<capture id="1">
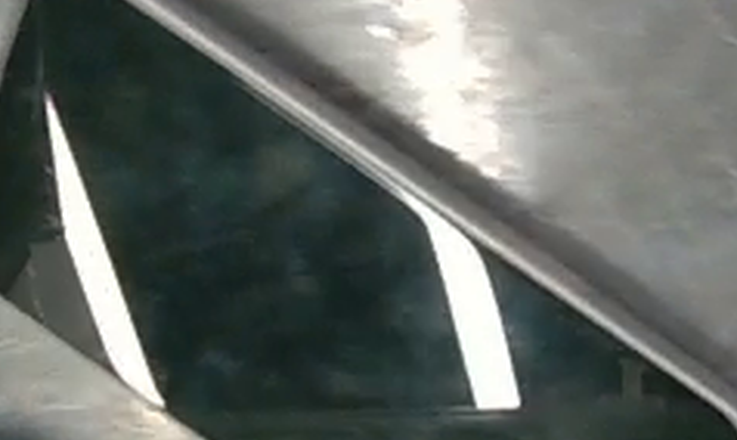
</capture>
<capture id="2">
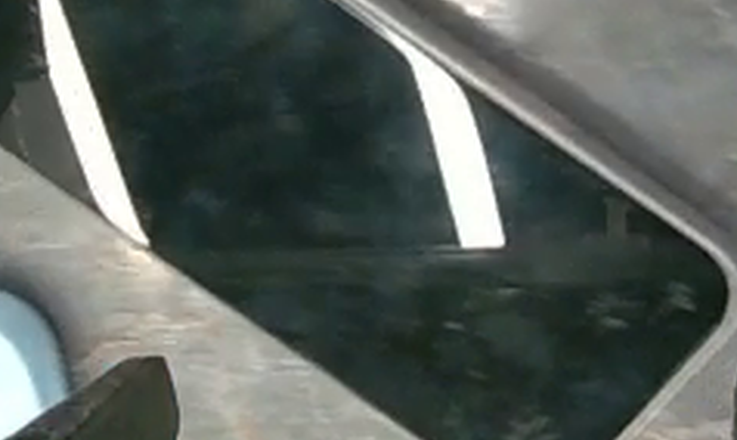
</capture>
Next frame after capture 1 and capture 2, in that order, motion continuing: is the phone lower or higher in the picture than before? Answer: Higher.
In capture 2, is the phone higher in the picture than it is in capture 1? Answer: Yes.
